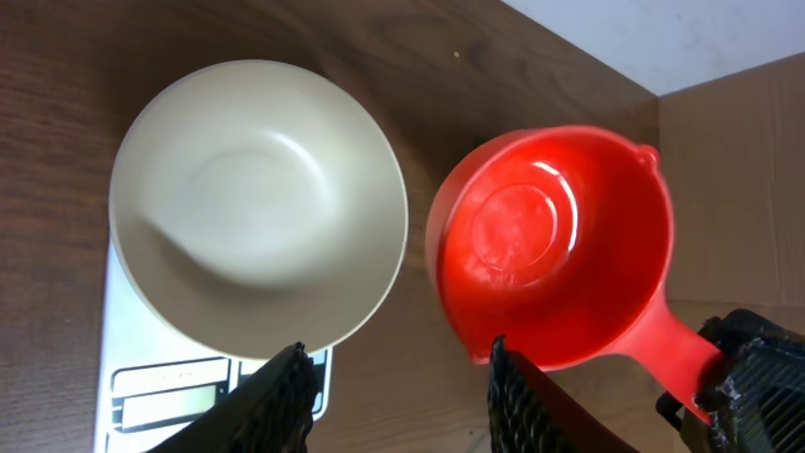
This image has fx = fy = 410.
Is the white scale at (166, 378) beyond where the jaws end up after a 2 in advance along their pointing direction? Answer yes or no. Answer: yes
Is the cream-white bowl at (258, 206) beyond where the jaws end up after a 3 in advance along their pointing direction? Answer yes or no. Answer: yes
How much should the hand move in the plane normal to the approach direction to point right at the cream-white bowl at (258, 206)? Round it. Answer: left by 0.10 m and down by 0.04 m
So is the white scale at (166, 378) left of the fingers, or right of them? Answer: left
